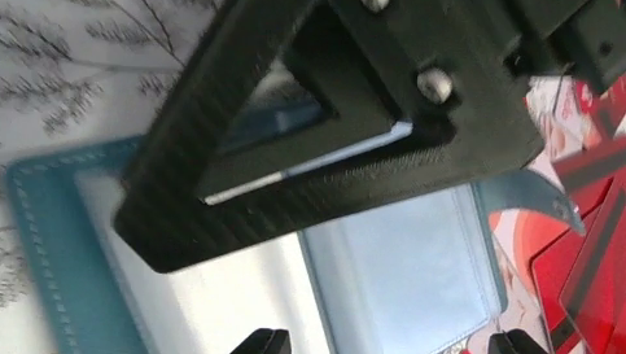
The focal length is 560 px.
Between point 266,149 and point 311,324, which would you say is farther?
point 311,324

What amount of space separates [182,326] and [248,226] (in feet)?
0.23

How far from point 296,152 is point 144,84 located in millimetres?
61

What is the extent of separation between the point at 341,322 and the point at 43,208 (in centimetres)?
9.7

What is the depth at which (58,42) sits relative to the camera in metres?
0.15

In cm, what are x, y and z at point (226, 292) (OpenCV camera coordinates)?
(-2.6, 3.5, 17.5)

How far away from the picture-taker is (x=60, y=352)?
0.15 metres

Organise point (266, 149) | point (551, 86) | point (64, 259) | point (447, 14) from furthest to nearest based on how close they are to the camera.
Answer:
point (551, 86), point (64, 259), point (266, 149), point (447, 14)

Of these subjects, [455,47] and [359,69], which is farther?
[359,69]

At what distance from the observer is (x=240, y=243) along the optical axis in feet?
0.36

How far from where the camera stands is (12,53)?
0.15 metres

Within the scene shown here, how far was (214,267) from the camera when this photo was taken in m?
0.17

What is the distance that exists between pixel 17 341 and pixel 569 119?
25.1cm

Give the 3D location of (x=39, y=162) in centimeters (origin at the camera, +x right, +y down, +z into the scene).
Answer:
(-6.9, -0.4, 15.1)

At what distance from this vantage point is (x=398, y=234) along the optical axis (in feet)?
0.65

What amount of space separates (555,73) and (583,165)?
0.19 meters

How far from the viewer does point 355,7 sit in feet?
0.33

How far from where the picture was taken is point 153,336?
0.538ft

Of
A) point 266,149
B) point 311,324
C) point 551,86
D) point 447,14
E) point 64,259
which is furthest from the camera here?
point 551,86

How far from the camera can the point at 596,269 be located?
27.8 cm

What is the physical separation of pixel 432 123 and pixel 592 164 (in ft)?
0.71

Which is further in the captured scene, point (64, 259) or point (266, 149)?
point (64, 259)

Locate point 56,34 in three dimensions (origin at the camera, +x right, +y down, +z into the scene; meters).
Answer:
(-0.067, -0.038, 0.155)
